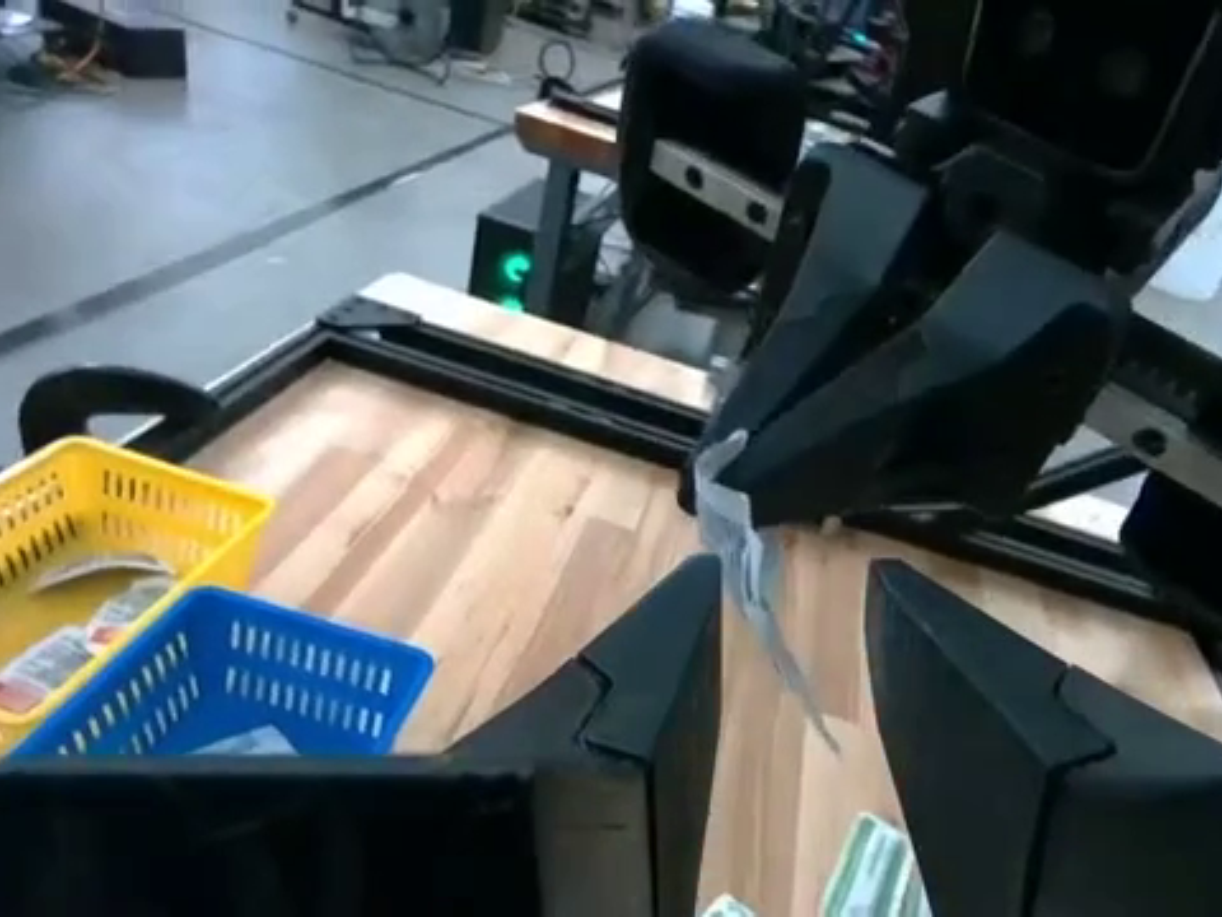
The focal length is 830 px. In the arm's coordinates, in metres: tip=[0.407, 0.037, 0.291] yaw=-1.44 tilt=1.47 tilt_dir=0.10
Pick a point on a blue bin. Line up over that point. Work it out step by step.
Blue bin: pixel (240, 666)
Going straight down, the gripper lands: below the image
Error right in the image ≈ -0.173 m
Error up in the image ≈ 0.205 m
Image right, in the arm's axes = (cos(yaw), sin(yaw)) = (cos(-1.44), sin(-1.44)) = (0.130, -0.991)
Image up, in the arm's axes = (-sin(yaw), cos(yaw)) = (0.991, 0.130)
Move = error right * image right + error up * image up = -0.173 * (0.130, -0.991) + 0.205 * (0.991, 0.130) = (0.181, 0.198) m
New position = tip + move = (0.407, 0.037) + (0.181, 0.198) = (0.588, 0.235) m
Distance to move = sqrt(0.181^2 + 0.198^2) = 0.268 m
Lined up before the move (within 0.02 m)? 0.268 >= 0.02, so no
